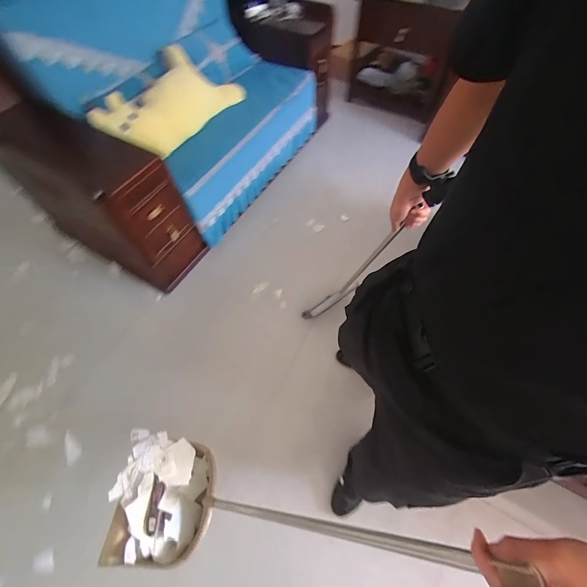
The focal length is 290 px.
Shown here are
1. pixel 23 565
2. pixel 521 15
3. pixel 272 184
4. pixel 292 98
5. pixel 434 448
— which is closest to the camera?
pixel 521 15

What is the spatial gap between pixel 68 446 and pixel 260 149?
1657 mm

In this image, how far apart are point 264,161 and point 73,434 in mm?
1617

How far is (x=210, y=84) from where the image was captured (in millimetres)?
1625

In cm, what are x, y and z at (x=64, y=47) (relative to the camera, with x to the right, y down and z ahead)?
(-91.1, -97.8, 116.4)

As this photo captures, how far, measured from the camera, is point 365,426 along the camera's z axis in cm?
137.0

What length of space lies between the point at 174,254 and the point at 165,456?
95.1 cm

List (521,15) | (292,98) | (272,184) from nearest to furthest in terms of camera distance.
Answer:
(521,15) < (292,98) < (272,184)

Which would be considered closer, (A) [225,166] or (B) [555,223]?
(B) [555,223]

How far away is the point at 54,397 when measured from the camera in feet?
4.308

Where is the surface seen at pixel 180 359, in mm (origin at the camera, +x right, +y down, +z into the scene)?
(-593, 350, 1539)

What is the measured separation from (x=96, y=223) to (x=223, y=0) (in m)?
1.359

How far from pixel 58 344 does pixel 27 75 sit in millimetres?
1151

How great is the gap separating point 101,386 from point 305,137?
1902 millimetres

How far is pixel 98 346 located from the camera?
4.660 feet

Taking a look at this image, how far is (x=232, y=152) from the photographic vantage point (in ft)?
4.715

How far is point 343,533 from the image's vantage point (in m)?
0.438

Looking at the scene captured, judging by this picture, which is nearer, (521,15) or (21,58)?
(521,15)

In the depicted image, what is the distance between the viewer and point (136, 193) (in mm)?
1137

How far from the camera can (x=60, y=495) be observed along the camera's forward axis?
1.226m

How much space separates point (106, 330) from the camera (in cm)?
144.7

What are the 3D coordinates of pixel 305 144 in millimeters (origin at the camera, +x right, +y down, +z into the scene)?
(87, -1047, 2053)

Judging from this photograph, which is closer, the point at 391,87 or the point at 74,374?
the point at 74,374
